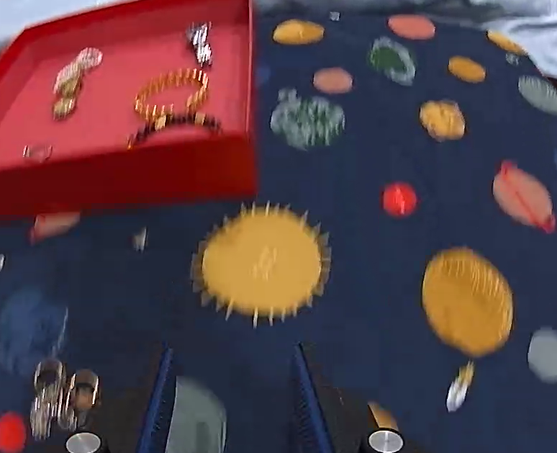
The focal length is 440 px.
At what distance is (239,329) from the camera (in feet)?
0.68

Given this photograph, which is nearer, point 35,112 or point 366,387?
point 366,387

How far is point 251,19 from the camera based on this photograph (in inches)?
12.03

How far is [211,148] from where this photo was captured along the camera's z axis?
0.22 m

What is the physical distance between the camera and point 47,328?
212 millimetres

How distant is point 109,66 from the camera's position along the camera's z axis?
38.0 cm

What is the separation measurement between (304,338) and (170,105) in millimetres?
212

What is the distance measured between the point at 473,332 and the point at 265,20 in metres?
0.35

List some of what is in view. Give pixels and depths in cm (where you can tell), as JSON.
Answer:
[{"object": "navy cloth", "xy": [374, 198], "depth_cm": 25.3}, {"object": "dark bead bracelet", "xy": [178, 121]}, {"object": "silver watch", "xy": [201, 43], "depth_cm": 36.2}, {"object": "red tray", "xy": [86, 187], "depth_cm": 24.1}, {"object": "small clear ring", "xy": [37, 153]}]

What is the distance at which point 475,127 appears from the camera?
0.29m

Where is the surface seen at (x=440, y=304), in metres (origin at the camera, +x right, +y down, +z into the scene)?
(0.080, 0.037, 0.208)

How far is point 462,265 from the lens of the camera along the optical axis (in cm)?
22.1

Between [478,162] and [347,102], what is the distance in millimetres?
103

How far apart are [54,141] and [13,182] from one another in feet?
0.30

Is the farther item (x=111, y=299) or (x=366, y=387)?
(x=111, y=299)

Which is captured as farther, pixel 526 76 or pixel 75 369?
pixel 526 76

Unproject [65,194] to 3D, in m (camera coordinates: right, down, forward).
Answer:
(-0.126, -0.020, 0.245)

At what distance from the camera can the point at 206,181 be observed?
24.3 centimetres
